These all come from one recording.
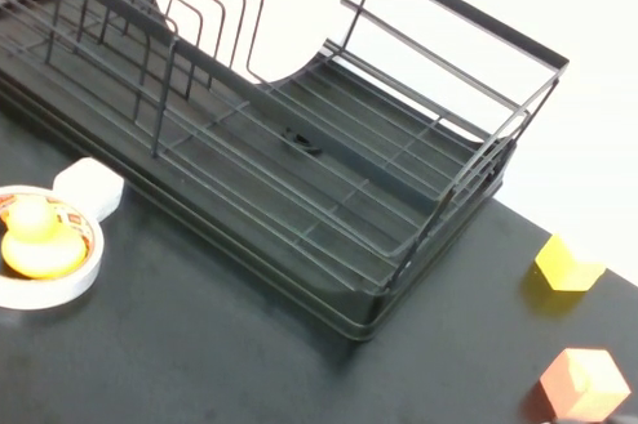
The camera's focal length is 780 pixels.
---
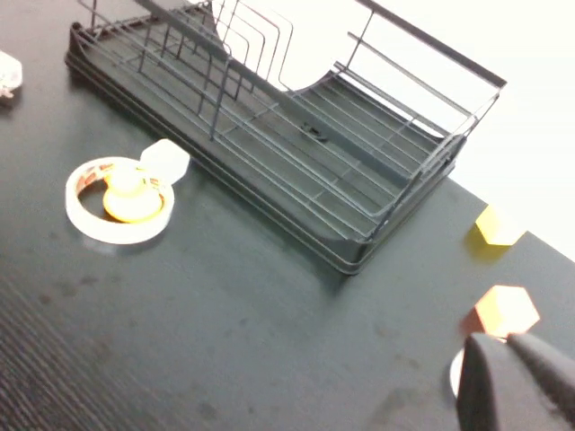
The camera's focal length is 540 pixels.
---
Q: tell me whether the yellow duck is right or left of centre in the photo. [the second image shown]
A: Left.
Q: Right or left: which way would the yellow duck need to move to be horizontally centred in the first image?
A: Right.
